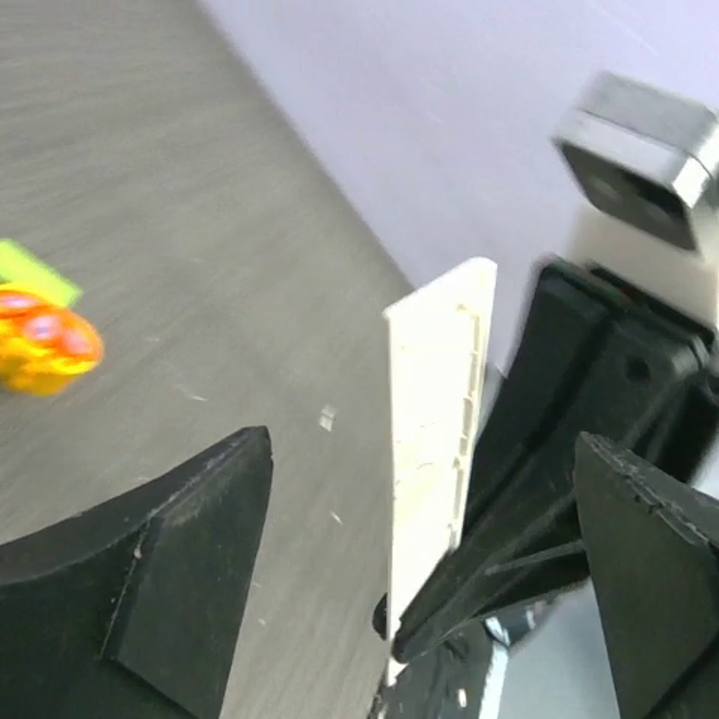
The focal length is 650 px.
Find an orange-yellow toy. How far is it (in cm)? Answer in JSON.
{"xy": [27, 343], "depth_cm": 34.2}
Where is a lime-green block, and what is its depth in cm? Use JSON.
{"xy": [0, 262], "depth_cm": 35.8}
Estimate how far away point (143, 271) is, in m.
0.468
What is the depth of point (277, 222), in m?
0.631
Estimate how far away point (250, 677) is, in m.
0.394
